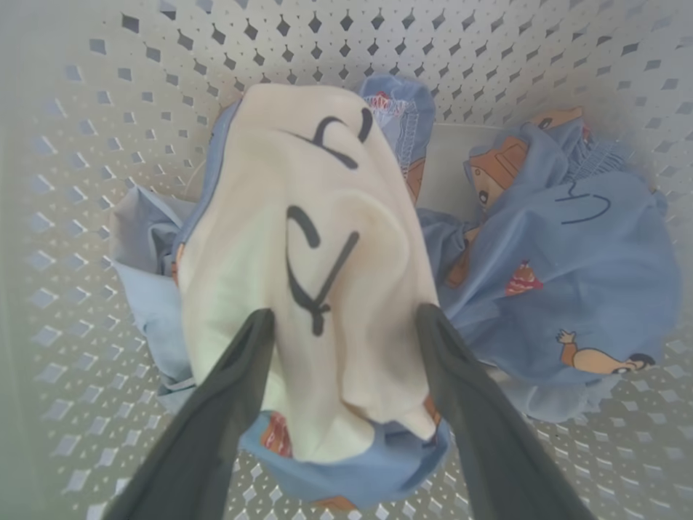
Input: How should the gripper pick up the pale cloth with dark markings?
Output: Pinch a fold of it gently between the fingers and lift slowly, so that it doesn't drag other pieces along.
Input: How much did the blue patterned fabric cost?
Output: I can't tell the price of the blue patterned fabric from the photo.
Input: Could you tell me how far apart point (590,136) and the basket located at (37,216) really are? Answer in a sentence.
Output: That's roughly 21.6 centimeters.
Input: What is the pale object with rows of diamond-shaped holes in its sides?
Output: It's a basket, with pieces of cloth inside.
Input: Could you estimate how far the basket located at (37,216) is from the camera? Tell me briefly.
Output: About 11.1 centimeters.
